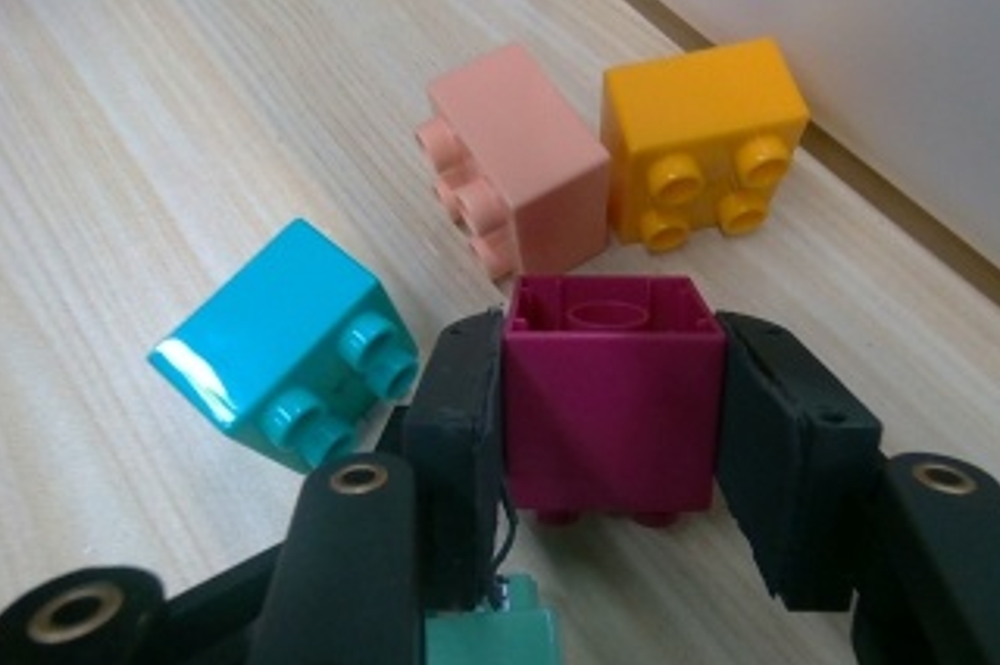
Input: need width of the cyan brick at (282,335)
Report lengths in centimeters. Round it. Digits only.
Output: 3
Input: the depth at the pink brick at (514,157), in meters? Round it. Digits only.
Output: 0.11
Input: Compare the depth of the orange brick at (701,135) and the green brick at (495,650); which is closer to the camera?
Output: green brick
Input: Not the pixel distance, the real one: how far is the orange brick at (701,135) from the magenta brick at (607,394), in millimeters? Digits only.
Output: 49
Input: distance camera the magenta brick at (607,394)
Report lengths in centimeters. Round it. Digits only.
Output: 9
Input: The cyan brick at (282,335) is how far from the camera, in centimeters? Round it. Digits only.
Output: 10
